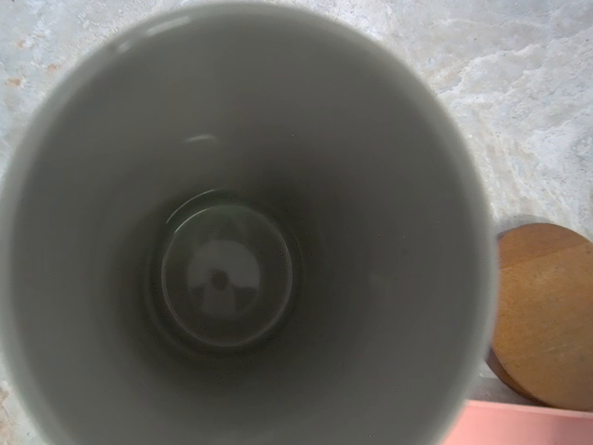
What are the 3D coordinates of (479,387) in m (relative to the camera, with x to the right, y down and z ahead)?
(0.110, 0.096, 0.213)

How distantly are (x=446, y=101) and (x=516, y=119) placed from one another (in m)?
0.06

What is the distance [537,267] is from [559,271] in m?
0.01

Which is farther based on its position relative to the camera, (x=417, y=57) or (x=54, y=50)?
(x=417, y=57)

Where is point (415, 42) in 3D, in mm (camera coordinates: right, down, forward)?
(89, -130, 281)

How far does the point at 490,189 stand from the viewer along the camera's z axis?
0.26 m

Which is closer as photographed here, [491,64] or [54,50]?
[54,50]

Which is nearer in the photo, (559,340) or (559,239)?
(559,340)

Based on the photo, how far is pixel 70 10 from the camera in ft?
0.69

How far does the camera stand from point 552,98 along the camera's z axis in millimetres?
300

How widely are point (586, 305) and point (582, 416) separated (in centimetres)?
6.4

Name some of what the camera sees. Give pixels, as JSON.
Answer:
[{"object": "grey mug", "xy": [232, 250]}]

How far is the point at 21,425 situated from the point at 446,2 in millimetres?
410

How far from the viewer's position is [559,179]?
0.914 ft

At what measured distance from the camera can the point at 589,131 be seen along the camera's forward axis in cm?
30.0

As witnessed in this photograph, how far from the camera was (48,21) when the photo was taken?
20.3 centimetres

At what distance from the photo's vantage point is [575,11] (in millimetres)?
335

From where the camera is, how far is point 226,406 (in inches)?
3.11
